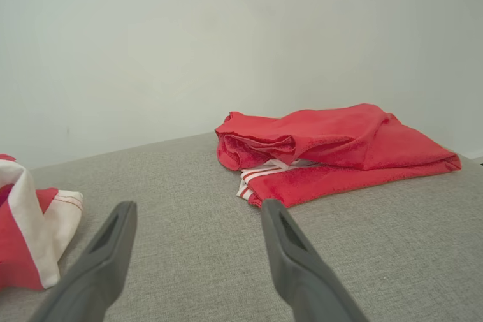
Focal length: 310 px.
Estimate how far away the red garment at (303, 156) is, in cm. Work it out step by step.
Physical size ~ 21.6 cm
Edge pixels: (220, 162), (442, 147)
Size in the image = sqrt((442 - 220)**2 + (162 - 147)**2) = 223 px
Distance from the camera = focal length * physical size / size in the image = 310 * 21.6 / 223 = 30.0 cm
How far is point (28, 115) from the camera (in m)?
0.541
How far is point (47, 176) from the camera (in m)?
0.390
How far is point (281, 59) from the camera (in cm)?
56.1
